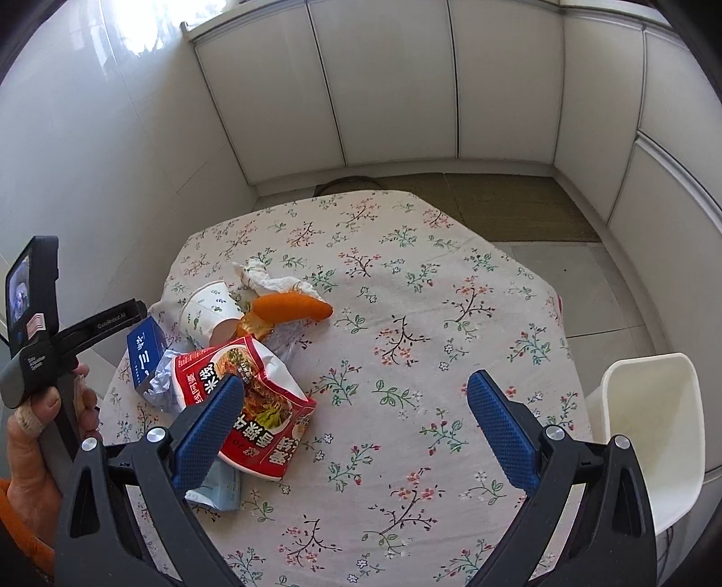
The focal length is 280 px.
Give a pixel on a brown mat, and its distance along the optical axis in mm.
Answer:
(497, 208), 775 mm

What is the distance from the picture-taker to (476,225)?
740 millimetres

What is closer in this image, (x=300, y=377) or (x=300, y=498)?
(x=300, y=498)

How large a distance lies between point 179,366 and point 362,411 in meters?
0.17

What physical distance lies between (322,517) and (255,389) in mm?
127

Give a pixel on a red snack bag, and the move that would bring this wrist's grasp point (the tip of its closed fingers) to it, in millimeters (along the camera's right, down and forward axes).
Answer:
[253,407], offset (-81, 48, 67)

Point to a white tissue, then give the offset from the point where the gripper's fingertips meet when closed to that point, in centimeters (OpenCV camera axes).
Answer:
(271, 280), offset (-9.7, -5.7, 18.0)

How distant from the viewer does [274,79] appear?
2.123 ft

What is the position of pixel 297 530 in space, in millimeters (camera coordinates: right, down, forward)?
(-50, 201, 175)

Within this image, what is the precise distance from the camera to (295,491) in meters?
0.20

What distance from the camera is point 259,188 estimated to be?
1.02 m

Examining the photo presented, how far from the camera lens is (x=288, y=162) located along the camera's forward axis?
91.1 cm

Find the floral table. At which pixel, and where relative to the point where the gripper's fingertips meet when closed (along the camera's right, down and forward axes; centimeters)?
(406, 316), offset (5.2, -1.8, 15.8)

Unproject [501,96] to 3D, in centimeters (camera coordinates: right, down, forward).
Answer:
(46.8, -64.9, 62.7)

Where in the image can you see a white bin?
(650,438)

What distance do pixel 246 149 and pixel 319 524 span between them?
3.506 feet

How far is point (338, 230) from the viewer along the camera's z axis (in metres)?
0.39

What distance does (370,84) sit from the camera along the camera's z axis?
2.173 ft

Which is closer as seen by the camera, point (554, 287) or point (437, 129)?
point (554, 287)

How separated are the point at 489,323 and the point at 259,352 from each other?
0.22 m

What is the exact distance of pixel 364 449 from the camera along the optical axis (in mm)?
216

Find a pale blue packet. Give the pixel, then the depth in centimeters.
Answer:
(217, 490), 17.8 centimeters

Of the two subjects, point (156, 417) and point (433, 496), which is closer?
point (433, 496)
